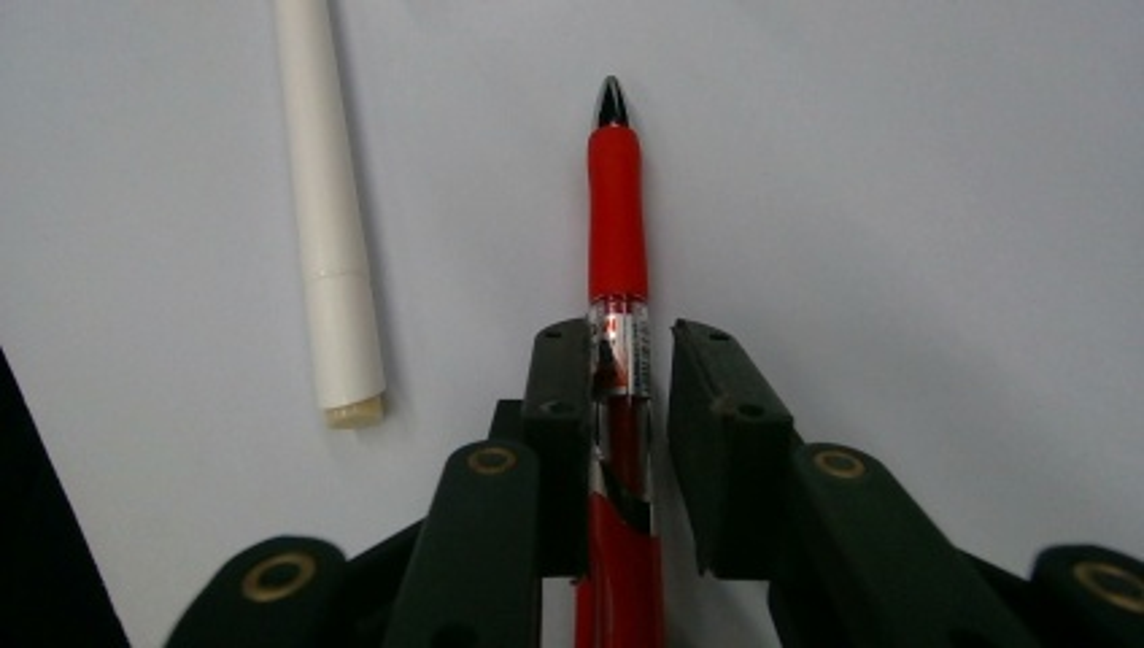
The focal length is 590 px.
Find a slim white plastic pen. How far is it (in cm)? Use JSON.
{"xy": [330, 241], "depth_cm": 12.4}
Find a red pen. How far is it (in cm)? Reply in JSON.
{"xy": [621, 587], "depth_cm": 8.6}
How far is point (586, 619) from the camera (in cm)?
8.8
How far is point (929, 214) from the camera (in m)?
0.127
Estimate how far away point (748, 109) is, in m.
0.137
